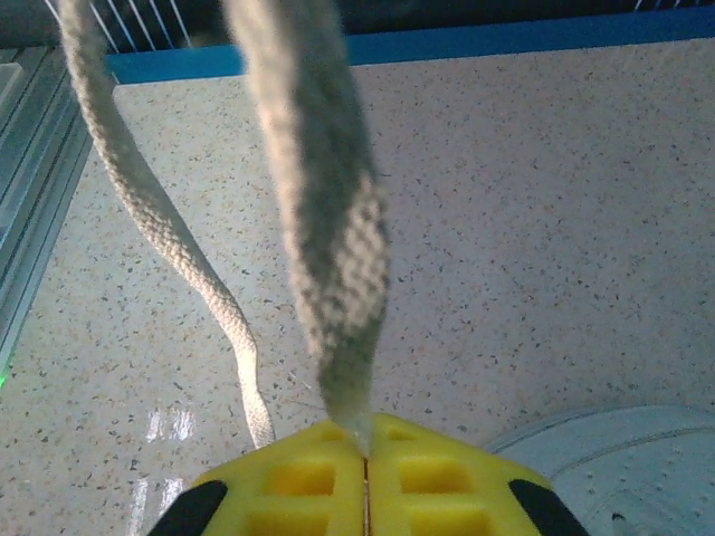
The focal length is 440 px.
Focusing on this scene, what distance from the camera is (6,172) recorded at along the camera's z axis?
33.6cm

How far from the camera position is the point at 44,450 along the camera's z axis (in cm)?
22.7

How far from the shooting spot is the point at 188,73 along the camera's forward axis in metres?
0.40

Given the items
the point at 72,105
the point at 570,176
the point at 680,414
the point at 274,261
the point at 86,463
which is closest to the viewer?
the point at 680,414

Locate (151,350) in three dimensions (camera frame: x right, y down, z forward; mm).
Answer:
(-121, 45, 253)

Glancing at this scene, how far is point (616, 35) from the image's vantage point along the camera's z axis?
1.302 ft

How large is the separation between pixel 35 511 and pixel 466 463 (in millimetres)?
243

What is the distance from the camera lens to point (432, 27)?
41.7cm

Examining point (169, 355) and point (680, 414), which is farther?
point (169, 355)

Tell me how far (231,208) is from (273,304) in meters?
0.08

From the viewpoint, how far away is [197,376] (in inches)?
9.59

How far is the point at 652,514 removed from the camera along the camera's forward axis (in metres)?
0.14

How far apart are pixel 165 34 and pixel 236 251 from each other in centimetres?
27.3

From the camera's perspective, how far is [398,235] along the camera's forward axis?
0.28 m

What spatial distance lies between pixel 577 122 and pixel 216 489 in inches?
14.05

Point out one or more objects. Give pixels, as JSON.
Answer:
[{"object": "loose strand", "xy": [168, 240]}, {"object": "flat lace", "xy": [335, 245]}]

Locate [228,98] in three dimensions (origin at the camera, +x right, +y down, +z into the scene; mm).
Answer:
(-110, -146, 366)

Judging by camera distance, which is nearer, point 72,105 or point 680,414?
point 680,414
